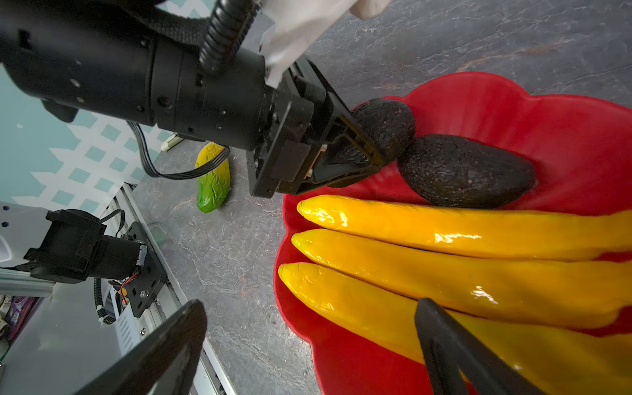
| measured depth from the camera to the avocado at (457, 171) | 6.4 inches |
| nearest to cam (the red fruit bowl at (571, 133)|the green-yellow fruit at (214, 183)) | the red fruit bowl |
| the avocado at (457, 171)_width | 1.9 inches |
